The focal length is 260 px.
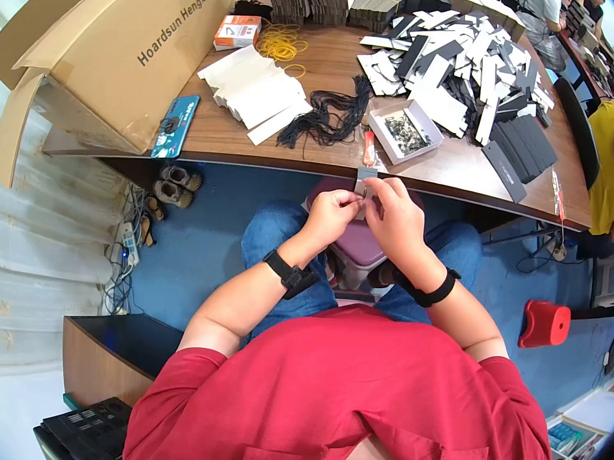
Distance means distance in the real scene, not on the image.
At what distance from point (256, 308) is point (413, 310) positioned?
0.34 m

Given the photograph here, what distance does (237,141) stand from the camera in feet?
1.40

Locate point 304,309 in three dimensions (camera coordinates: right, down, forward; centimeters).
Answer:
(-0.5, 16.3, 50.5)

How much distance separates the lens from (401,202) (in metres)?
0.33

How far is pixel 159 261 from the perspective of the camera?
1.18m

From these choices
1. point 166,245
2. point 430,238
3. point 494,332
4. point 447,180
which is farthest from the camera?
point 166,245

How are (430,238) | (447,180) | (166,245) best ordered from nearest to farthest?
(447,180)
(430,238)
(166,245)

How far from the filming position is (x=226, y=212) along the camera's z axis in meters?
1.21

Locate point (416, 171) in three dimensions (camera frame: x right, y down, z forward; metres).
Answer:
(0.186, -0.096, 0.391)

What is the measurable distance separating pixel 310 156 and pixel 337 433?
38.5 cm

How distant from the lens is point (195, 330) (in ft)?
1.03

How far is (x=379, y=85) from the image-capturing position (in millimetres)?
428

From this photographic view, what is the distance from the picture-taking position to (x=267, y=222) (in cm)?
52.5

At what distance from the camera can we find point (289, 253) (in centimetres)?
37.4

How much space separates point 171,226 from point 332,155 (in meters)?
1.12

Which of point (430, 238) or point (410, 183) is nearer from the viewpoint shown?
point (410, 183)

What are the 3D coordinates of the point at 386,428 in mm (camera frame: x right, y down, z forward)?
(65, 155, 145)

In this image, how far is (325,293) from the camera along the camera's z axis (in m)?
0.56

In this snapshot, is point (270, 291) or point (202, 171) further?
point (202, 171)

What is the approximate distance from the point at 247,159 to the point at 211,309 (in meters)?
0.26

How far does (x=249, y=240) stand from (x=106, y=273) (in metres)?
1.01

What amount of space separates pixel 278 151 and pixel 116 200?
1.19 meters
